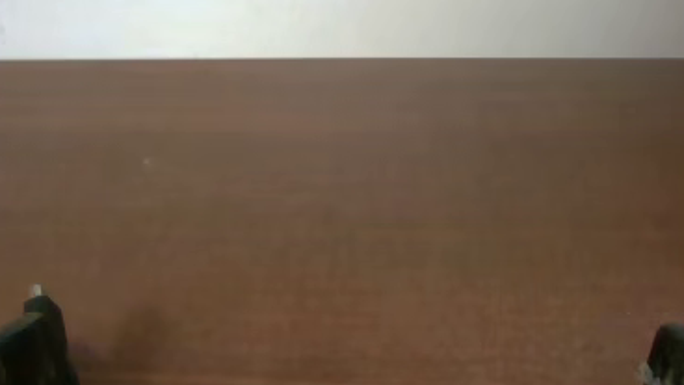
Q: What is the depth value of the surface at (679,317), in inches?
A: 13.0in.
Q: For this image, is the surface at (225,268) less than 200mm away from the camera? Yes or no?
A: No.
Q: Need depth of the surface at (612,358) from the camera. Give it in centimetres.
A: 30.9cm.
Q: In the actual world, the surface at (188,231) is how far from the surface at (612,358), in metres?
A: 0.259m.
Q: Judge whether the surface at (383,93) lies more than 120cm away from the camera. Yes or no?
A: No.
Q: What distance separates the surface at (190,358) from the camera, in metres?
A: 0.314m.
